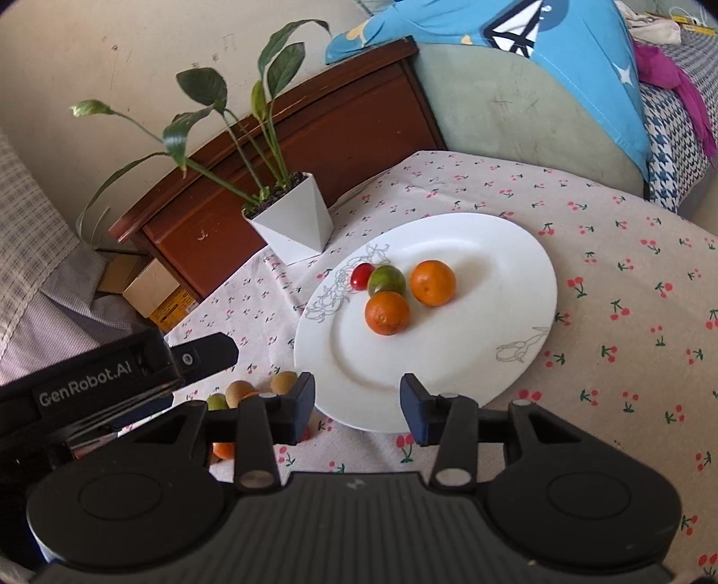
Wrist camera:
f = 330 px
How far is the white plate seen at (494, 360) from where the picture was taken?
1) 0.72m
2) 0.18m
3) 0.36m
2)
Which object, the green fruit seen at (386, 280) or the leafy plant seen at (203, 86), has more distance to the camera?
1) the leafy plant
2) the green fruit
1)
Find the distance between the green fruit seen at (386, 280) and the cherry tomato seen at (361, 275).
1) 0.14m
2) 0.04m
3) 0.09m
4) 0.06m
2)
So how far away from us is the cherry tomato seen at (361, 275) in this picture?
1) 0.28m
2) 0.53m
1)
